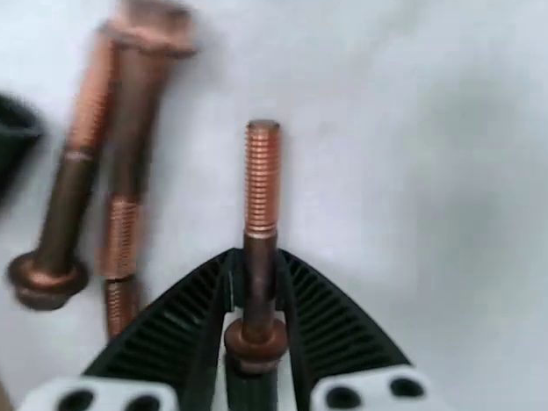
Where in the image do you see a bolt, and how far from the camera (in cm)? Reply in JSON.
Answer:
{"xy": [260, 180], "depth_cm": 11.0}

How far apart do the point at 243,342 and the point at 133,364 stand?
5.0 centimetres

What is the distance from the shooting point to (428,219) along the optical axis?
0.411ft

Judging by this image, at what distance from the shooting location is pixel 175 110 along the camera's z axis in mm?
108

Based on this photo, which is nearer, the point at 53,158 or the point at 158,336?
the point at 158,336

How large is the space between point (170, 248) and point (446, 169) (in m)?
0.088

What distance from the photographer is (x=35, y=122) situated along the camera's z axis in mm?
105

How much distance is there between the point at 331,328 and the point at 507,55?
0.276ft

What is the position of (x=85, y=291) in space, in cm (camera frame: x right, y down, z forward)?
(-6.3, 2.9, 13.4)

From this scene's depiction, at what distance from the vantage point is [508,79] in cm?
10.6

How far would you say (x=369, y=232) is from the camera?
0.416ft

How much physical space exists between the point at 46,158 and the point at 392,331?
0.127 m

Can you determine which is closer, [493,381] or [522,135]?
[522,135]

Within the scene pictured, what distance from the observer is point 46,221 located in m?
0.110

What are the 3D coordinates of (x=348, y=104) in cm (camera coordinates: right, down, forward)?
(2.0, -2.8, 10.8)

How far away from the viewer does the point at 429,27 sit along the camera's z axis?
100mm

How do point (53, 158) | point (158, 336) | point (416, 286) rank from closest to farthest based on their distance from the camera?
point (158, 336)
point (53, 158)
point (416, 286)

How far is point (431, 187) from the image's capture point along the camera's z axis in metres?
0.120
